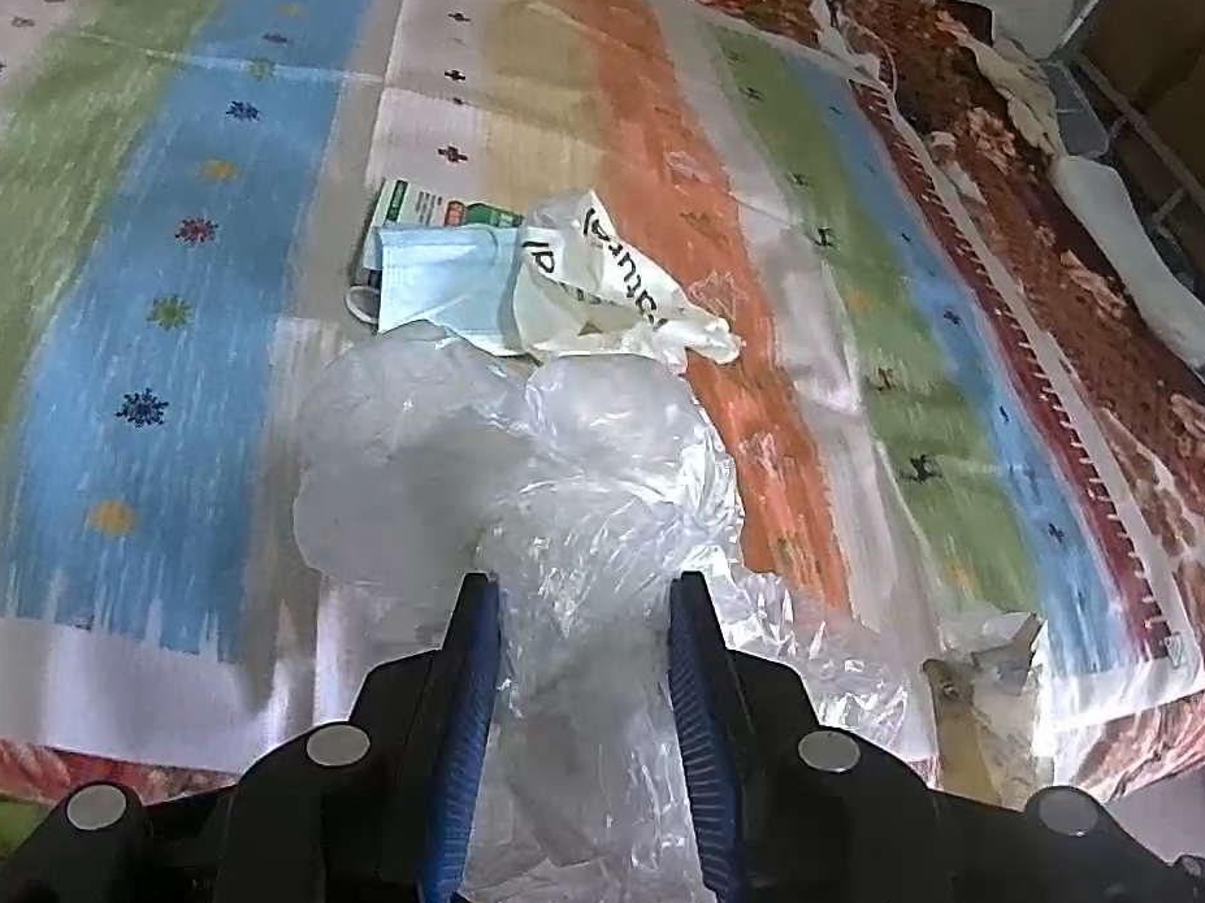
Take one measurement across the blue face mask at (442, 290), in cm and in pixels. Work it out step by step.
Physical size ≈ 6.6 cm
Endpoints: (381, 290), (511, 290)
Apparent size = 511 - 381 = 130 px
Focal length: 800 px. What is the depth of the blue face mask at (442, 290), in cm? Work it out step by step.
Depth = focal length · physical size / apparent size = 800 · 6.6 / 130 = 40.6 cm
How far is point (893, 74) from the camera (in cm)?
105.3
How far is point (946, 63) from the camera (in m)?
1.11
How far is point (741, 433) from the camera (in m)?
0.46
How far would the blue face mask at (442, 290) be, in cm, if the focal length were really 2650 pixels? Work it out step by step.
Depth = focal length · physical size / apparent size = 2650 · 6.6 / 130 = 134.5 cm
